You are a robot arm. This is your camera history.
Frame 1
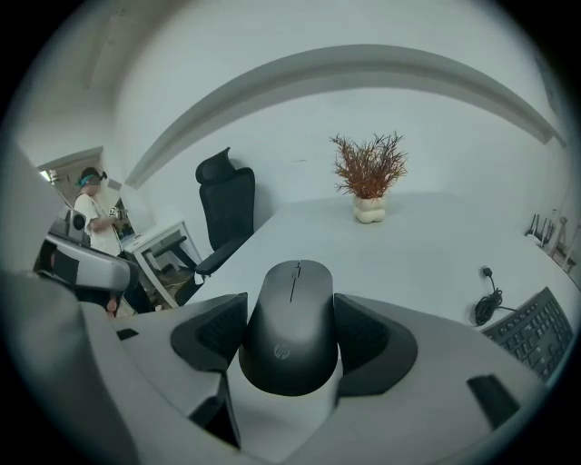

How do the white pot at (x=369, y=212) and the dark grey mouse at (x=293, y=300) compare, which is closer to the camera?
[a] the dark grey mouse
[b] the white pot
a
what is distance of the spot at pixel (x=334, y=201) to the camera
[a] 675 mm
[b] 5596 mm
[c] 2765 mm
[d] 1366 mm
a
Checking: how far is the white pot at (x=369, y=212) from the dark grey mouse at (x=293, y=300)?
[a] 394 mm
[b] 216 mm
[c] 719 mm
a
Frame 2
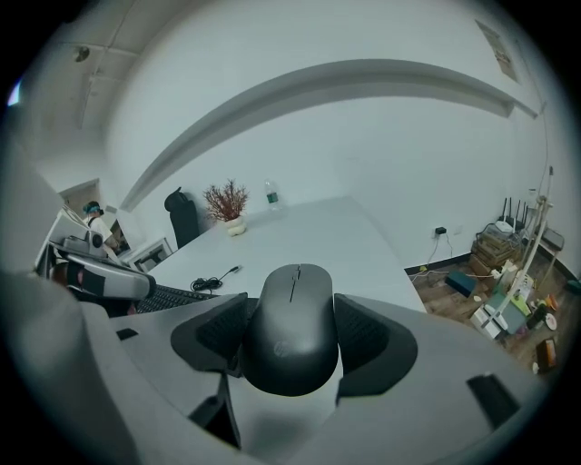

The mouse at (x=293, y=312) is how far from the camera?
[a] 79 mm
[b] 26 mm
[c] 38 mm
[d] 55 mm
a
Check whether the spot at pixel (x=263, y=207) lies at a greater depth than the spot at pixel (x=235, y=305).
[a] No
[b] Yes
b
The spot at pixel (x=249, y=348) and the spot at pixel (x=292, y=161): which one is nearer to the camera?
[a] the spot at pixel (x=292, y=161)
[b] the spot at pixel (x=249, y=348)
b
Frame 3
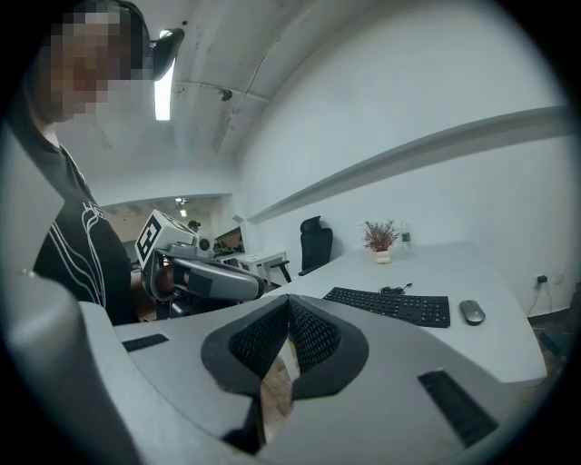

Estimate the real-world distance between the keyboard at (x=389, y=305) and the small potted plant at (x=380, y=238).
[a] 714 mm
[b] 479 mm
b
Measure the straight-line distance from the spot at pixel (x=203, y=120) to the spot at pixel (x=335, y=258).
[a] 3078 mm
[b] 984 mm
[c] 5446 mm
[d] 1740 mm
a
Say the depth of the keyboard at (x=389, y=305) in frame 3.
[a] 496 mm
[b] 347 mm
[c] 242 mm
b
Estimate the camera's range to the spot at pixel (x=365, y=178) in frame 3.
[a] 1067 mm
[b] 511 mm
a
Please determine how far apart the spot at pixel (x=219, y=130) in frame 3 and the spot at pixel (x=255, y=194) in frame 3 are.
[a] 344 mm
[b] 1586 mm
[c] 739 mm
b
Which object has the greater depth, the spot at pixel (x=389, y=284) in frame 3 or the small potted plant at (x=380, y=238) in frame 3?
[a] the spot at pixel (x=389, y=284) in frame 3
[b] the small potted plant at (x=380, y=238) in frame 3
b
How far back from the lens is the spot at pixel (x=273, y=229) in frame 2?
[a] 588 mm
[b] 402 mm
a
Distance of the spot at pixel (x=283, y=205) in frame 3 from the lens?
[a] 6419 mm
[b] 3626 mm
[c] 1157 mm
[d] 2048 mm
d
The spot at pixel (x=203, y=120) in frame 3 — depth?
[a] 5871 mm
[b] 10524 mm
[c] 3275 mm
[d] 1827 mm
d
